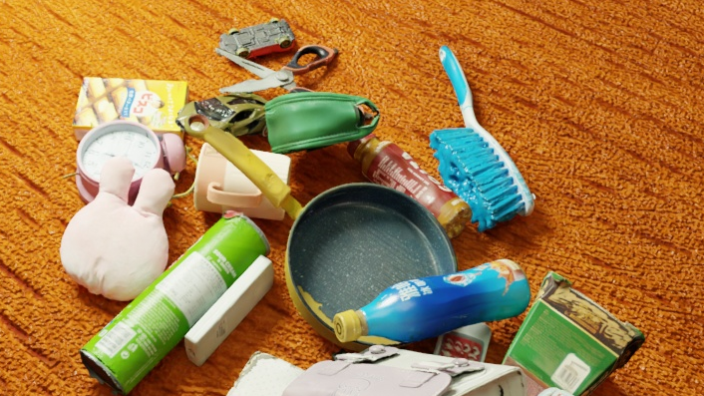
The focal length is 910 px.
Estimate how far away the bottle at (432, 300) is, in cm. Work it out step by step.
Edge pixels: (332, 330), (527, 281)
True span across the line of sight ≈ 21.1 cm
Span in pixels = √((527 - 332)² + (330 - 281)²) = 201 px
Depth = focal length · true span / span in pixels = 910 · 21.1 / 201 = 95.5 cm
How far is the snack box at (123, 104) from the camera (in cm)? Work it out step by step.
Edge pixels: (75, 104), (185, 104)
True span across the line of sight ≈ 14.2 cm
Span in pixels = 185 - 75 = 110 px
Depth = focal length · true span / span in pixels = 910 · 14.2 / 110 = 117.5 cm
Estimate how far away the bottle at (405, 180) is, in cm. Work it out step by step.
Edge pixels: (352, 141), (467, 222)
True span across the line of sight ≈ 17.2 cm
Span in pixels = √((467 - 352)² + (222 - 141)²) = 141 px
Depth = focal length · true span / span in pixels = 910 · 17.2 / 141 = 111.0 cm
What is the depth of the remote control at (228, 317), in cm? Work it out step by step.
Edge pixels: (272, 264), (187, 356)
True span across the line of sight ≈ 13.8 cm
Span in pixels = √((272 - 187)² + (356 - 264)²) = 125 px
Depth = focal length · true span / span in pixels = 910 · 13.8 / 125 = 100.5 cm
